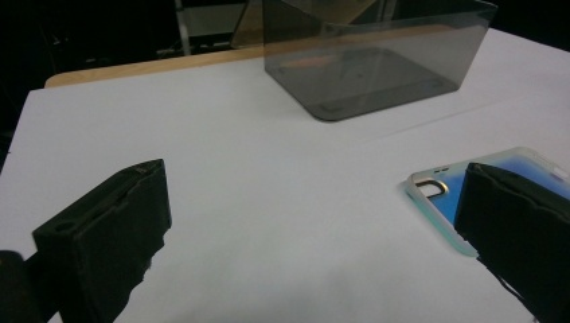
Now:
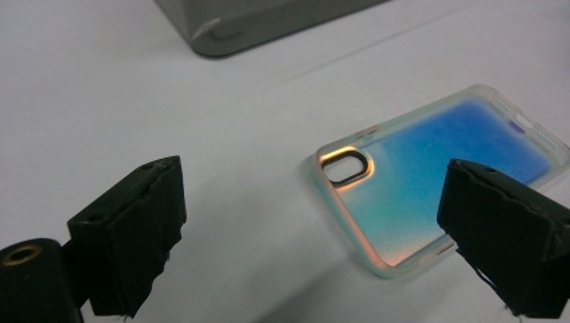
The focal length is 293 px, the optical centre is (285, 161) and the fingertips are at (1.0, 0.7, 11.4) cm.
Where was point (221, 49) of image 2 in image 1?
[330, 115]
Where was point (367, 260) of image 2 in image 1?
[454, 242]
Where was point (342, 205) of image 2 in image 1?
[435, 207]
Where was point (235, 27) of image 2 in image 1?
[338, 104]
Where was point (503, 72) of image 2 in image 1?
[539, 141]
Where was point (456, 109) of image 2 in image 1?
[505, 162]
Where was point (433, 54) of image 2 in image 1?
[482, 127]
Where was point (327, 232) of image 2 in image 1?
[423, 227]
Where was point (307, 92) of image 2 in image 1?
[394, 144]
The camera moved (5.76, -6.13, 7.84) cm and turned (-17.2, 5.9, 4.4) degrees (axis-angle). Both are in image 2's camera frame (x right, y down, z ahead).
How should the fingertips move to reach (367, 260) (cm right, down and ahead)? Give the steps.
Match in image 1: (454, 242)
Lens distortion: small
Corrected for the turn = (454, 242) rotated by (17.2, -5.9, -4.4) degrees = (414, 139)
Disparity in y = 139 - 260 = -121 px
Pixels from centre = 139 - 161 = -22 px
Depth = (focal length · move down - pixels from centre · move ahead) / disparity = (293 · (-6.13) - (-22) · 7.84) / (-121) = (-1796.09 - (-172.48)) / (-121) = -1623.61 / (-121) = 13.4 cm
Right of the camera = (x - centre x) · depth / focal length = (367 - 285) · 13.4 / 293 = 3.8 cm
Down from the camera = (y - centre y) · depth / focal length = (260 - 161) · 13.4 / 293 = 4.5 cm
Offset = (right, down, depth) - fingertips = (3.8, 4.5, 13.4) - (1.0, 0.7, 11.4) = (2.8, 3.8, 2.0) cm
Between the fingers? no
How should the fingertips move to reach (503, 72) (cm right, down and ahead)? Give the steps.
Match in image 1: (539, 141)
Lens distortion: small
Corrected for the turn = (539, 141) rotated by (17.2, -5.9, -4.4) degrees = (501, 35)
Disparity in y = 35 - 72 = -37 px
Pixels from centre = 35 - 161 = -126 px
Depth = (focal length · move down - pixels from centre · move ahead) / disparity = (293 · (-6.13) - (-126) · 7.84) / (-37) = (-1796.09 - (-987.84)) / (-37) = -808.25 / (-37) = 21.8 cm
Right of the camera ≈ 16.4 cm
Down from the camera ≈ -6.8 cm
Offset = (right, down, depth) - fingertips = (16.4, -6.8, 21.8) - (1.0, 0.7, 11.4) = (15.4, -7.5, 10.4) cm
Between the fingers? no
